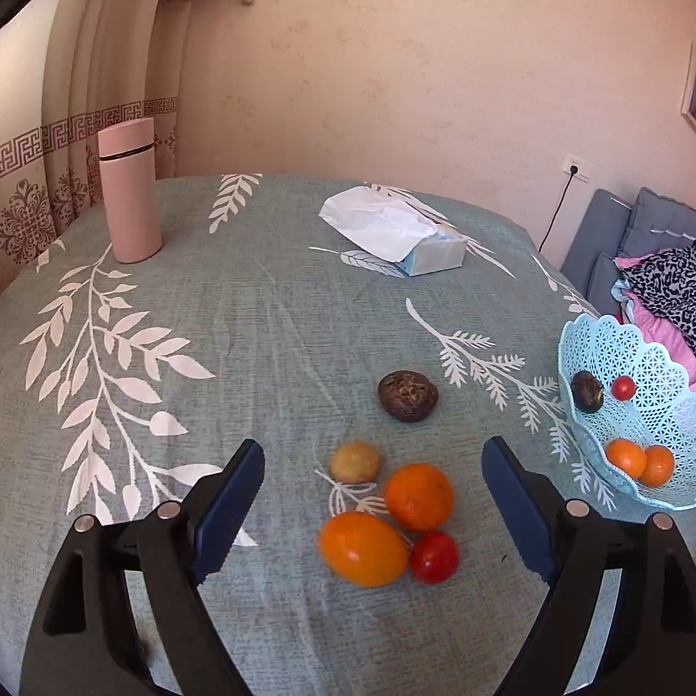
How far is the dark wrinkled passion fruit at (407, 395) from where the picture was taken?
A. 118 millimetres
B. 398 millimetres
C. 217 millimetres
C. 217 millimetres
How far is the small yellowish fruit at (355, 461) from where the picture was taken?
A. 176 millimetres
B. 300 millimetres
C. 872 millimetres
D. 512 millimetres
A. 176 millimetres
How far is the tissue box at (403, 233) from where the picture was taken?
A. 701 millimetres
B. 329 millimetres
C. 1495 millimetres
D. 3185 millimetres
B. 329 millimetres
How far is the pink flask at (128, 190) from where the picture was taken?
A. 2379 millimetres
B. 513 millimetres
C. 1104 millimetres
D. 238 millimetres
D. 238 millimetres
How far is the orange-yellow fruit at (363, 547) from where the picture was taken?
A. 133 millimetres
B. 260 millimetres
A. 133 millimetres
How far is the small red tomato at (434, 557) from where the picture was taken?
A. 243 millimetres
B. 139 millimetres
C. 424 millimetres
B. 139 millimetres
